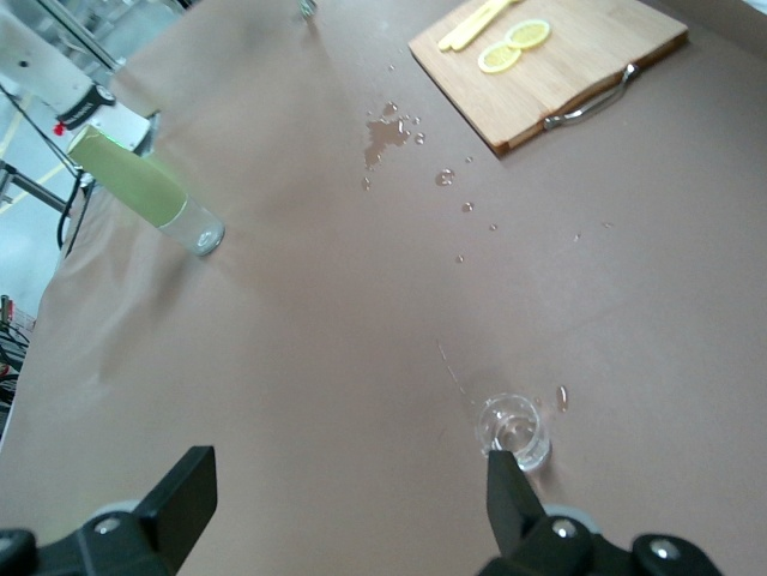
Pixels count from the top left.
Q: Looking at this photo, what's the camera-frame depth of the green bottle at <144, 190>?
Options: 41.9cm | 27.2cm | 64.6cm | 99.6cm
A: 64.6cm
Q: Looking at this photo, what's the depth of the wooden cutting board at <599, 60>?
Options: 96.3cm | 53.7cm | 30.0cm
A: 53.7cm
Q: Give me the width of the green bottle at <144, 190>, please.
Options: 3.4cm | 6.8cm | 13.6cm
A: 6.8cm
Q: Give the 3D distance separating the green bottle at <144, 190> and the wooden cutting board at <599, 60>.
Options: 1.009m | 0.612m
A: 0.612m
